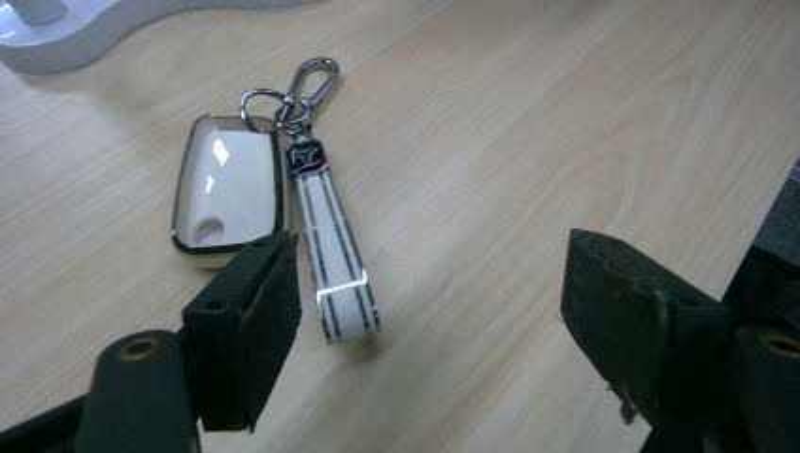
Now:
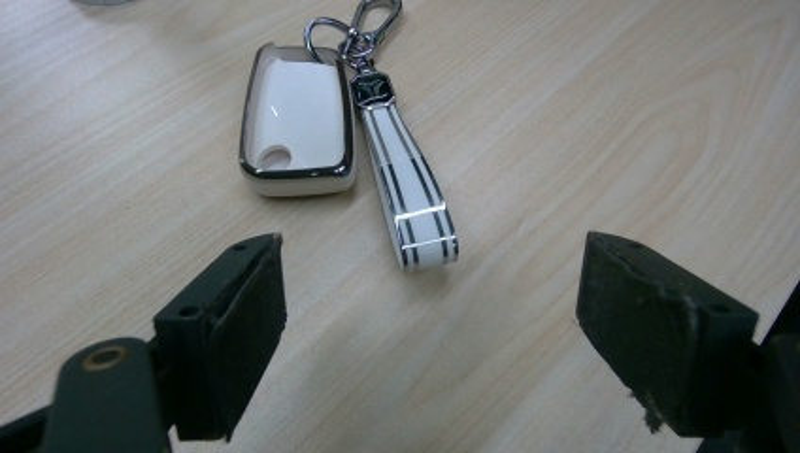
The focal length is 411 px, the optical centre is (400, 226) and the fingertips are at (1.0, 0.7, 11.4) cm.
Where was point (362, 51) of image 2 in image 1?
[299, 116]
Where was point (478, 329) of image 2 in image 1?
[405, 394]
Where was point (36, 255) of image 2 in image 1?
out of view
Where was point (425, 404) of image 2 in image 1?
out of view
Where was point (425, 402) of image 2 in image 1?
out of view
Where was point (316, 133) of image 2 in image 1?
[248, 203]
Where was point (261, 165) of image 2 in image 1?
[195, 238]
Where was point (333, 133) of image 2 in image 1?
[265, 202]
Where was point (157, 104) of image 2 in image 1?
[95, 176]
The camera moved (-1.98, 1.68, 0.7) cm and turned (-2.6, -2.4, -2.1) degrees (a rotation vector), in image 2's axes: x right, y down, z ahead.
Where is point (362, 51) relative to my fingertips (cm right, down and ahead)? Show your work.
Match in image 1: (299, 116)
Lens distortion: small
Corrected for the turn = (299, 116) rotated by (2.6, 2.4, 2.1) degrees = (320, 94)
Parallax in y = 94 - 51 = 43 px
Pixels from centre = 94 - 226 = -132 px
Depth = (focal length · move down - pixels from centre · move ahead) / parallax = (411 · 1.68 - (-132) · 0.7) / 43 = (690.48 - (-92.4)) / 43 = 782.88 / 43 = 18.2 cm
Right of the camera = (x - centre x) · depth / focal length = (362 - 400) · 18.2 / 411 = -1.7 cm
Down from the camera = (y - centre y) · depth / focal length = (51 - 226) · 18.2 / 411 = -7.7 cm
Offset = (right, down, depth) - fingertips = (-1.7, -7.7, 18.2) - (1.0, 0.7, 11.4) = (-2.7, -8.4, 6.8) cm
Between the fingers? no
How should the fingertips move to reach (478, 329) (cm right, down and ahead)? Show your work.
Match in image 1: (405, 394)
Lens distortion: small
Corrected for the turn = (405, 394) rotated by (2.6, 2.4, 2.1) degrees = (416, 373)
Parallax in x = 416 - 478 = -62 px
Pixels from centre = 416 - 400 = 16 px
Depth = (focal length · move right - pixels from centre · move ahead) / parallax = (411 · (-1.98) - 16 · 0.7) / (-62) = (-813.78 - 11.2) / (-62) = -824.98 / (-62) = 13.3 cm
Right of the camera = (x - centre x) · depth / focal length = (478 - 400) · 13.3 / 411 = 2.5 cm
Down from the camera = (y - centre y) · depth / focal length = (329 - 226) · 13.3 / 411 = 3.3 cm
Offset = (right, down, depth) - fingertips = (2.5, 3.3, 13.3) - (1.0, 0.7, 11.4) = (1.5, 2.6, 1.9) cm
Between the fingers? no
